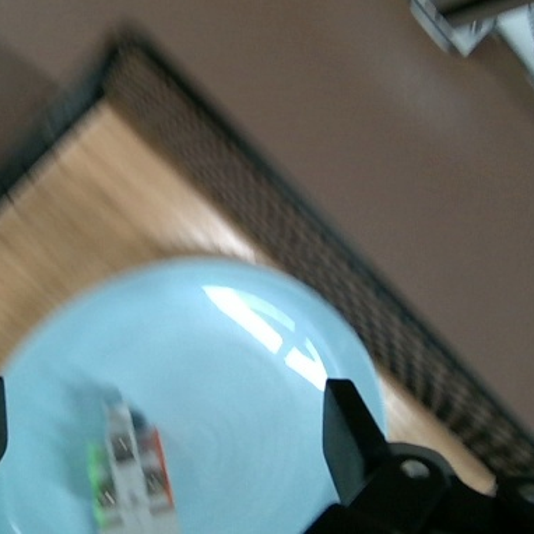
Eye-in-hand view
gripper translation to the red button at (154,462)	Left 0.9 cm; down 5.8 cm; forward 7.0 cm
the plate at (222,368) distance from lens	24.8 cm
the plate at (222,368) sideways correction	Right 2.1 cm
